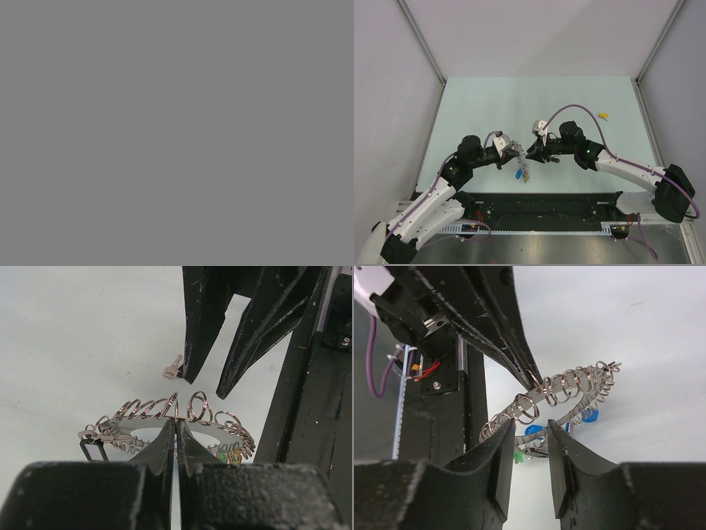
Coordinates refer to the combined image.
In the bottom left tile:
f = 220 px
Between point column 102, row 315 and the small silver key seen at column 172, row 370, which is nearer the lens? Answer: I'd say the small silver key seen at column 172, row 370.
Depth estimate for point column 56, row 297, please. Answer: Looks like 47.6 centimeters.
Please compare point column 231, row 459 and point column 282, row 416 and say which is nearer to the camera. Answer: The closer one is point column 231, row 459.
Find out if point column 68, row 411 is farther than 80 centimeters from the camera Answer: No
What's the depth to point column 77, row 281? Answer: Roughly 49.7 centimeters from the viewpoint.
